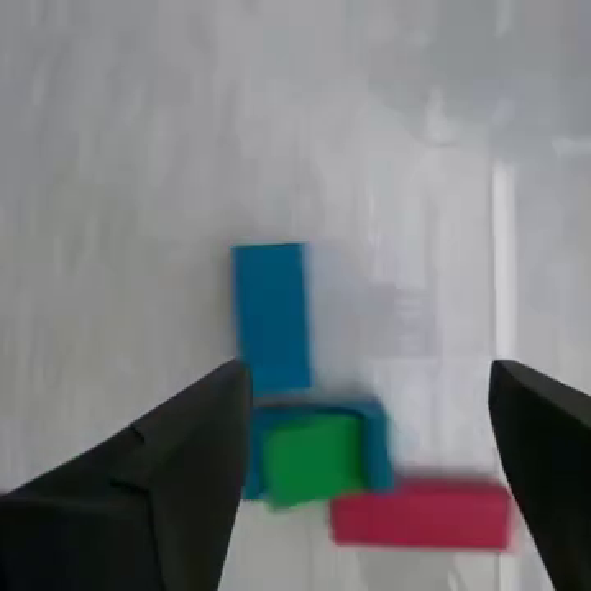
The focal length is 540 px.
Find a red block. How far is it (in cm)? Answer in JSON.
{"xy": [422, 513], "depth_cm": 21.8}
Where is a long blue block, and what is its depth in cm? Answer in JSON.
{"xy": [270, 317], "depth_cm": 21.6}
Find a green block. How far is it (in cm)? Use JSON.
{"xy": [312, 457], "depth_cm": 19.8}
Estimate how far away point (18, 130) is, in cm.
22.4
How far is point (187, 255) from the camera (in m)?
0.23
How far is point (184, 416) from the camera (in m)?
0.08
